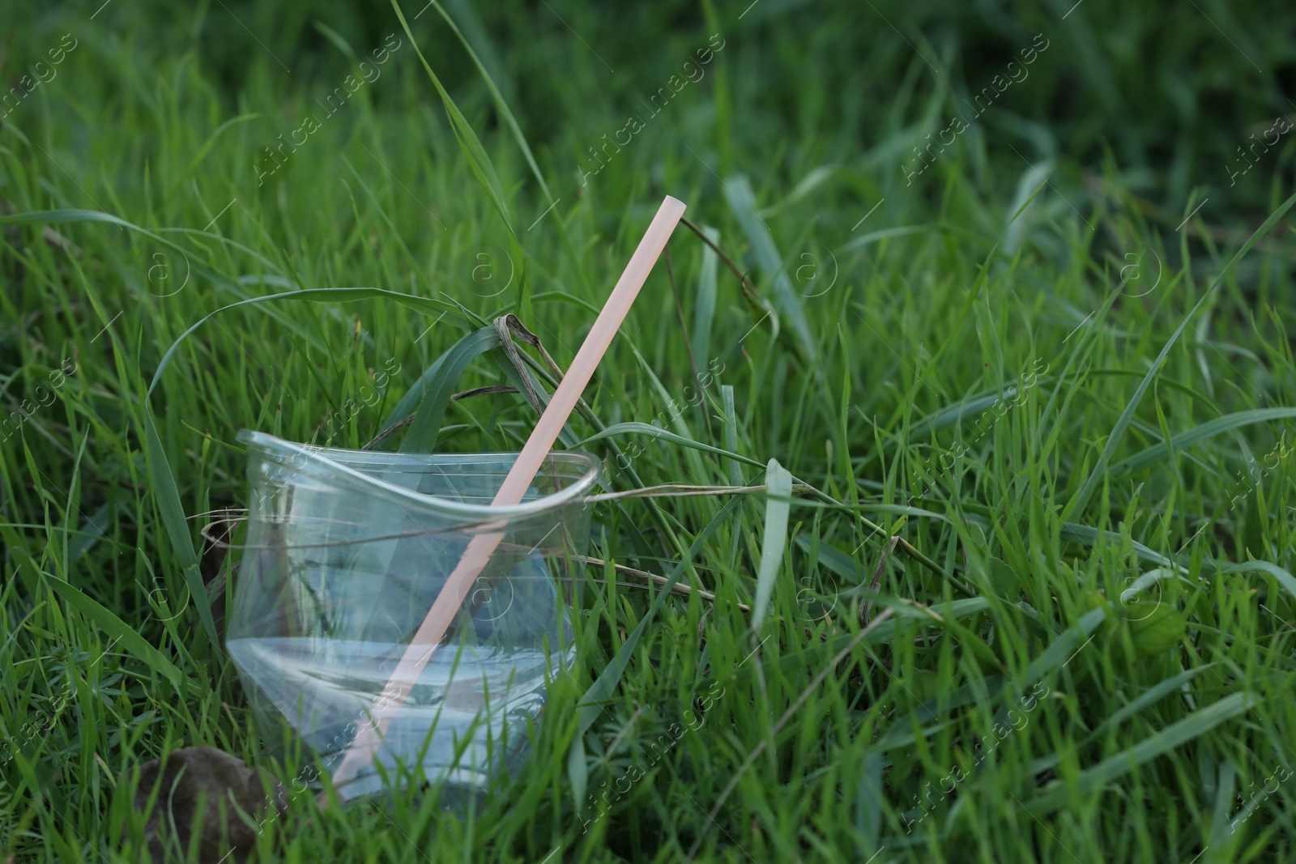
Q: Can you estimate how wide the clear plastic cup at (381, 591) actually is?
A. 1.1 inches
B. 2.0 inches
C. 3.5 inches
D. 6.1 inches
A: C
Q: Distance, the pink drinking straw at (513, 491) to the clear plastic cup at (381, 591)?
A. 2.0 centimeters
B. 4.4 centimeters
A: B
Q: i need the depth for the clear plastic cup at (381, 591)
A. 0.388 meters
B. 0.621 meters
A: A
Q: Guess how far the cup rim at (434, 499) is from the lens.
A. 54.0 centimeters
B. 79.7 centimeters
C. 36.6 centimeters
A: C
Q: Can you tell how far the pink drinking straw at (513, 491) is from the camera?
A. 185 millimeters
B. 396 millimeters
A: B
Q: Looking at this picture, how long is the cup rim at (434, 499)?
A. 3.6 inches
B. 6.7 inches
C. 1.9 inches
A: A
